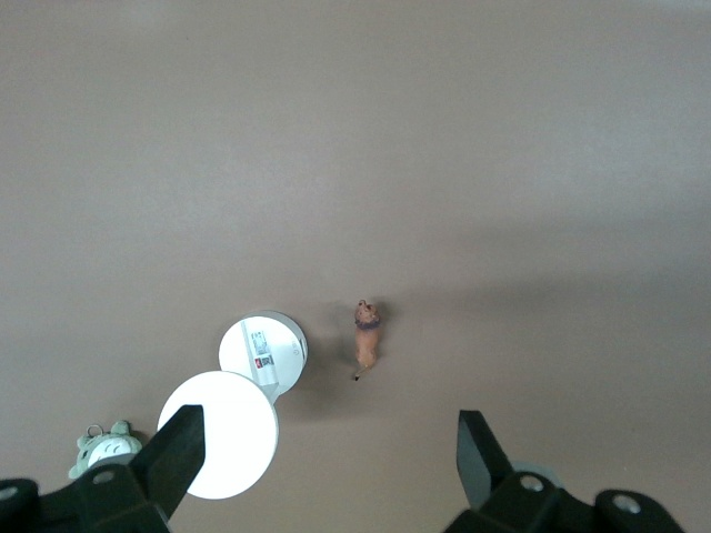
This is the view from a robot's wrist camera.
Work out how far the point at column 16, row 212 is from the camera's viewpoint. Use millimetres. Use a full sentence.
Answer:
From the lens, the point at column 16, row 212 is about 614 millimetres away.
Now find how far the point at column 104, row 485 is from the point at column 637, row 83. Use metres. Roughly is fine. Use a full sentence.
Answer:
In the real scene, the point at column 637, row 83 and the point at column 104, row 485 are separated by 0.69 metres, point to point.
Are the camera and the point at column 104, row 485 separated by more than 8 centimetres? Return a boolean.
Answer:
true
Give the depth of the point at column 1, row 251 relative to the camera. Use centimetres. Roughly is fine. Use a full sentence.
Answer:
Looking through the camera, the point at column 1, row 251 is about 62 centimetres away.
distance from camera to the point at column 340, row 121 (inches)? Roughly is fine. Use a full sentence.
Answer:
From the lens, the point at column 340, row 121 is about 23 inches away.
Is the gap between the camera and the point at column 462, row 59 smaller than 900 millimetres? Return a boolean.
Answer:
true
